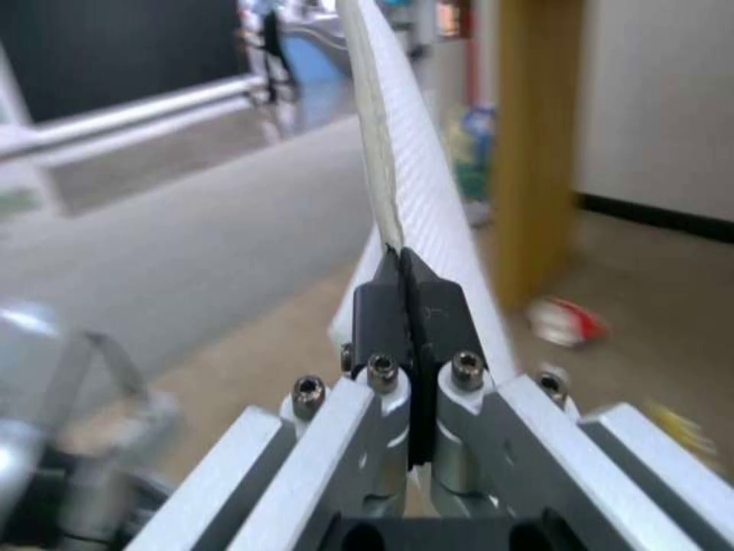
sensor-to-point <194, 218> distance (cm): 212
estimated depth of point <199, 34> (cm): 501
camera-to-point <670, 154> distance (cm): 114
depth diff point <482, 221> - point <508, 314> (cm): 42
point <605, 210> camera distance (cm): 133
